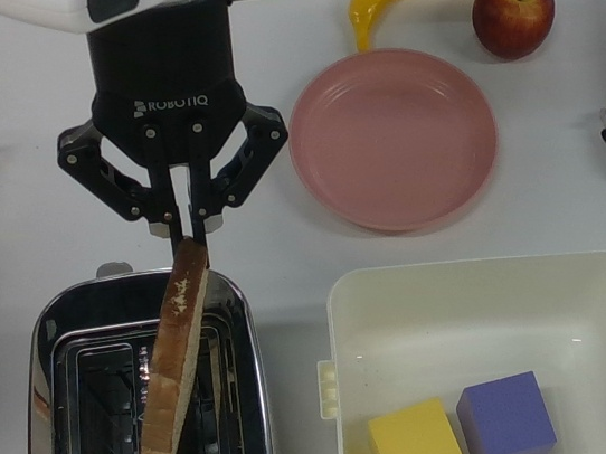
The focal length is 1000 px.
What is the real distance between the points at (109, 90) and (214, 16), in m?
0.07
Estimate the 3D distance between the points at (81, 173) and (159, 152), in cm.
4.5
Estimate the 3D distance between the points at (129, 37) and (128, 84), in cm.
2.6
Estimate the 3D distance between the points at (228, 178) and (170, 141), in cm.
4.9
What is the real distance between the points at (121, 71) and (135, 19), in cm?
3.0
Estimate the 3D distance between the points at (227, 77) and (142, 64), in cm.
5.0
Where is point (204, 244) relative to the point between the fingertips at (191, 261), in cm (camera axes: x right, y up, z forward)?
1.1, 1.0, -1.8
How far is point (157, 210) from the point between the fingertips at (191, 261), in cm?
5.1
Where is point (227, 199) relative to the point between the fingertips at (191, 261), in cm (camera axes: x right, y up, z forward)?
2.7, 3.7, -3.2
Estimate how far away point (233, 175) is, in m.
0.60
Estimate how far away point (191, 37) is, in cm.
50.3
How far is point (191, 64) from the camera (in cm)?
51.0
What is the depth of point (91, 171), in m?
0.55
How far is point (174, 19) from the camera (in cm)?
49.3
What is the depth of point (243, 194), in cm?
58.7
